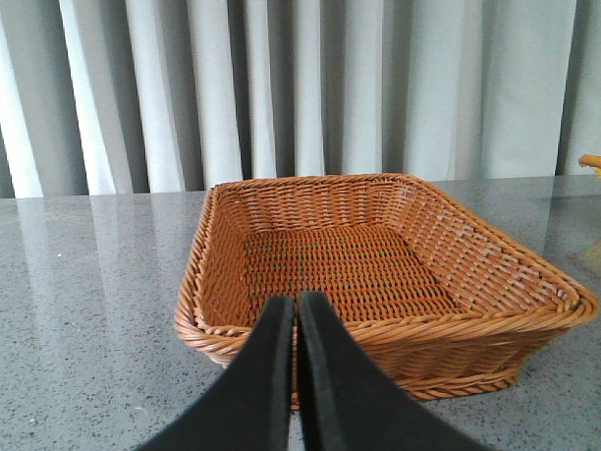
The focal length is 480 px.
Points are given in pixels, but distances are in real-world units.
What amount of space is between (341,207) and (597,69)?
1.494 feet

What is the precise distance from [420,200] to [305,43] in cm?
33.7

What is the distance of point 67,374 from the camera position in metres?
0.330

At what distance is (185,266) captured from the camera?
48.8cm

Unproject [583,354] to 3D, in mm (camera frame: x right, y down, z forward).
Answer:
(196, 89, 339)

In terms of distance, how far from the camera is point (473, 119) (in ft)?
2.507

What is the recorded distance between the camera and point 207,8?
670 mm

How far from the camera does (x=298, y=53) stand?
71.8 centimetres

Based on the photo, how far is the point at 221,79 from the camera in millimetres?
709

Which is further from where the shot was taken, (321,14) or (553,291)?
(321,14)

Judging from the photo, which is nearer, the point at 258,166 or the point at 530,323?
the point at 530,323

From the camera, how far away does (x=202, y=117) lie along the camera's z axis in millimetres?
733

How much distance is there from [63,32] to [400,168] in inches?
21.81

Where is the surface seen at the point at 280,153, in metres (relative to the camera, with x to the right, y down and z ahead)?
(-0.033, -0.117, 0.779)

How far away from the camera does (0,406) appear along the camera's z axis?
30.1 cm

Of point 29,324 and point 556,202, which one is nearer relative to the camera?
point 29,324

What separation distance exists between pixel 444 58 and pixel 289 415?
0.706 meters
